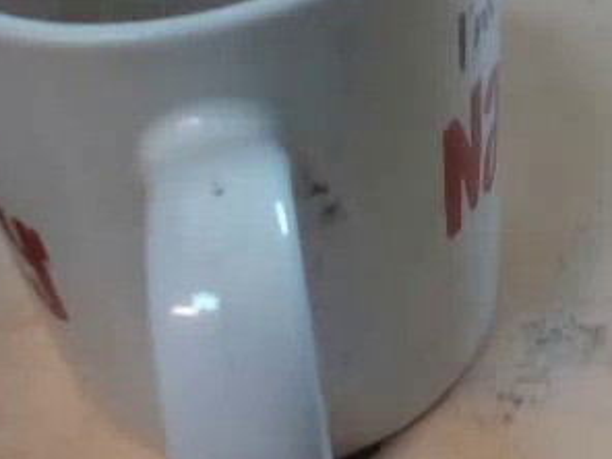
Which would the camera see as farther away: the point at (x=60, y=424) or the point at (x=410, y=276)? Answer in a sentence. Between the point at (x=60, y=424) and the point at (x=410, y=276), the object deeper in the scene is the point at (x=60, y=424).
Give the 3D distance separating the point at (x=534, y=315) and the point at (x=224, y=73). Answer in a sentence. Measured in 3D, the distance from the point at (x=534, y=315) to the point at (x=224, y=73) is 105 mm.
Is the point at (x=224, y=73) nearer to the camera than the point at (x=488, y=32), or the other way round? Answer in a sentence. The nearer to the camera, of the point at (x=488, y=32) and the point at (x=224, y=73), is the point at (x=224, y=73).
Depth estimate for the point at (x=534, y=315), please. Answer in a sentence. The camera sees the point at (x=534, y=315) at a depth of 226 mm.
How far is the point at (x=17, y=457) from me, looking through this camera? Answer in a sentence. The point at (x=17, y=457) sits 218 mm from the camera.
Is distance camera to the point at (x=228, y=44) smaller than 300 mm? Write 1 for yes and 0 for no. 1
